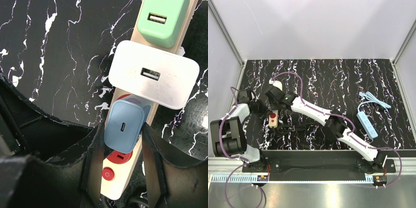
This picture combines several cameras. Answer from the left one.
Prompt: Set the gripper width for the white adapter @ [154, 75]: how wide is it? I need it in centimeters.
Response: 3.1 cm, roughly.

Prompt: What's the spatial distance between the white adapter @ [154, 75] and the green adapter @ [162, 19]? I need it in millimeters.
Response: It's about 39 mm.

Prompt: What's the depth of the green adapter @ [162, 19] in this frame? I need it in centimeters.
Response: Its depth is about 11.2 cm.

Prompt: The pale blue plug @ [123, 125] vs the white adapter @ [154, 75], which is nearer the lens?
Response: The white adapter is nearer the lens.

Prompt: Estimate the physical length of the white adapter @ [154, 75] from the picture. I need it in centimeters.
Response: Approximately 5.3 cm.

